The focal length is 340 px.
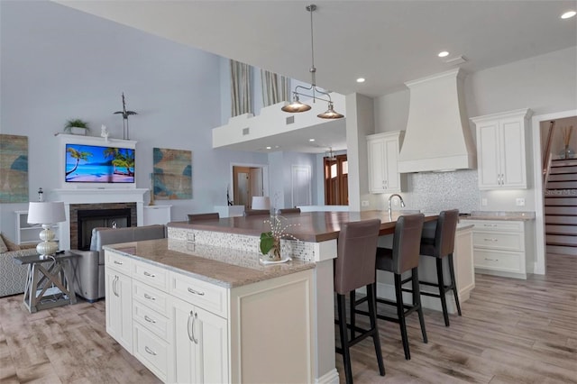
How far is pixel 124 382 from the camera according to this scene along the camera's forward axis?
231 cm

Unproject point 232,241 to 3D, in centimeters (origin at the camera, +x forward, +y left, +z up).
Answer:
(266, 44, -38)

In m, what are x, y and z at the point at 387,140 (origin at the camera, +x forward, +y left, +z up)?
(6.02, -1.75, 0.92)

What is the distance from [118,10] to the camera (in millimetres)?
3217

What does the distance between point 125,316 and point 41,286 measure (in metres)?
2.95

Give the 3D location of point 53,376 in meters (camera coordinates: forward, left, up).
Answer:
(2.43, 1.68, -1.32)

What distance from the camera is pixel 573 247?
618 centimetres

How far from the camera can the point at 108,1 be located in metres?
3.05

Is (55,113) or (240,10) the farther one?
(55,113)

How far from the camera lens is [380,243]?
12.1ft

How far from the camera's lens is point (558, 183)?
7.66 metres

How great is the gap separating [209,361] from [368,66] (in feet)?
14.3

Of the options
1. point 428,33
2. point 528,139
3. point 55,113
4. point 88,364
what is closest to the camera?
point 88,364

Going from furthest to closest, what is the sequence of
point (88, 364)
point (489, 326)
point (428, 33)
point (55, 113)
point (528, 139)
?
point (55, 113)
point (528, 139)
point (428, 33)
point (489, 326)
point (88, 364)

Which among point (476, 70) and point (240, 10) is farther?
point (476, 70)

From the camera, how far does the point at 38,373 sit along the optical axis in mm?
2469

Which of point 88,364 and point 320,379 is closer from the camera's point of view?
point 320,379

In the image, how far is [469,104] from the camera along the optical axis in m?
5.31

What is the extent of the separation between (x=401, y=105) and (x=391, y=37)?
2.24m

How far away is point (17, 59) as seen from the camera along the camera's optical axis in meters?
6.98

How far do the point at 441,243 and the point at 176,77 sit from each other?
28.3 ft

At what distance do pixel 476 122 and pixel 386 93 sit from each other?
65.8 inches

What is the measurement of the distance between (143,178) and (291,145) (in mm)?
4066
